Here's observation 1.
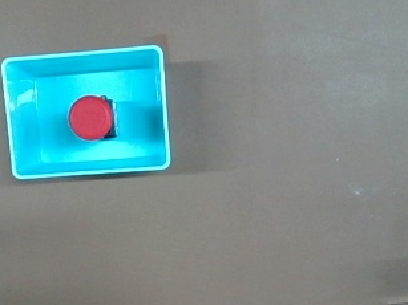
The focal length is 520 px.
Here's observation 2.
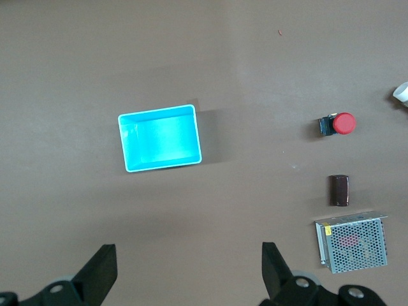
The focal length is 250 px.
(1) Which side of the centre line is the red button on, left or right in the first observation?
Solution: Left
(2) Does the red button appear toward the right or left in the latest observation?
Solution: Right
